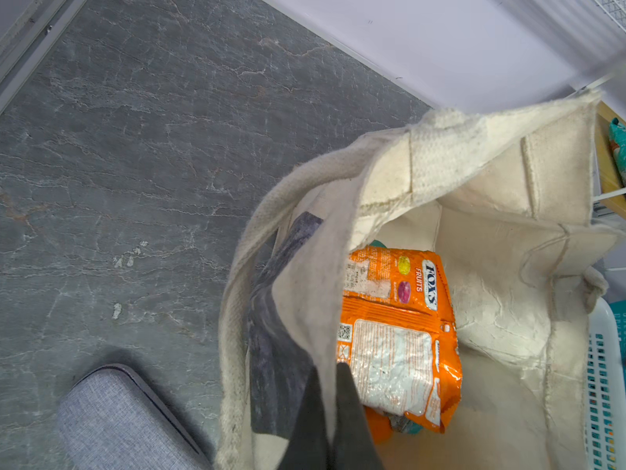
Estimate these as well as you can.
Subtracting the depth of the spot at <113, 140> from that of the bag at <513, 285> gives -0.061 m.
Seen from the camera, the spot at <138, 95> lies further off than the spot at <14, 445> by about 0.097 m.
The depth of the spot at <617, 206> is 0.380 m.
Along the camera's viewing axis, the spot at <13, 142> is 0.283 m out.
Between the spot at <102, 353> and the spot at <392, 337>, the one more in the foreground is the spot at <392, 337>.
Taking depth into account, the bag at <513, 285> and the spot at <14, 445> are 0.469 m apart.
